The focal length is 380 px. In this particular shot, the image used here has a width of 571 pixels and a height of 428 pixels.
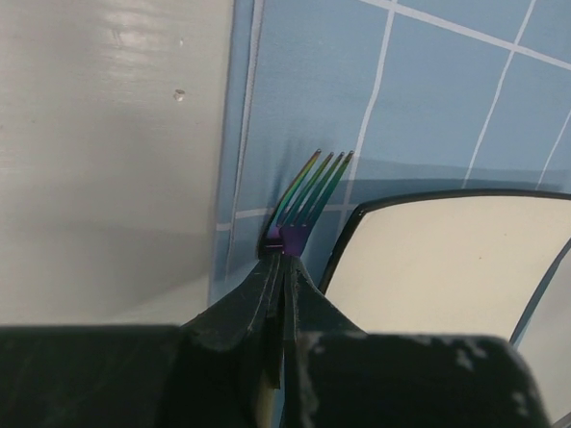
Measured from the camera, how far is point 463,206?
0.621 feet

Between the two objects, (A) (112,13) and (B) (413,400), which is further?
(A) (112,13)

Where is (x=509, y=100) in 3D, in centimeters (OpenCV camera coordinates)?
(11.8, -6.0, 19.4)

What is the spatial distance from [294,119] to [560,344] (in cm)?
47.7

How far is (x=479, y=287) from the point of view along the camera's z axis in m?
0.240

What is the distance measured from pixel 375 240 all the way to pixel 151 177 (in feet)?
0.315

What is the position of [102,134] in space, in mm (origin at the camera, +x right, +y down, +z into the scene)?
(-53, -23, 111)

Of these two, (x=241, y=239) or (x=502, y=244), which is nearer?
(x=241, y=239)

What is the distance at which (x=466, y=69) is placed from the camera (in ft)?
0.558

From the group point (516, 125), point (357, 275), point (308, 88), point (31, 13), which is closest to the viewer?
point (31, 13)

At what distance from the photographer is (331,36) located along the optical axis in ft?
0.432

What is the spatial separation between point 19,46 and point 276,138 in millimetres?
77

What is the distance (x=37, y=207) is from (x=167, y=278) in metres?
0.049

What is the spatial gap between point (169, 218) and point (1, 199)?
47 mm

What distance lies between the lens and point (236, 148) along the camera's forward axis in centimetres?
13.2

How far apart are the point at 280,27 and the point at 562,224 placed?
0.786 feet

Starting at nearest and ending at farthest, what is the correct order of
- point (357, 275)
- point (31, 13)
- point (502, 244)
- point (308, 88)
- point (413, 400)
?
point (413, 400) < point (31, 13) < point (308, 88) < point (357, 275) < point (502, 244)

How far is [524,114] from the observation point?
20.6 centimetres

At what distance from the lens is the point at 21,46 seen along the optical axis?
0.308 ft

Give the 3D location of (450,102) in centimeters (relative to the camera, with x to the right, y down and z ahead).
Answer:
(7.7, -5.2, 17.4)

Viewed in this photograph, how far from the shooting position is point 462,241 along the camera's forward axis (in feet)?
0.676

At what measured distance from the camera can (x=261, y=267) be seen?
12.2 cm
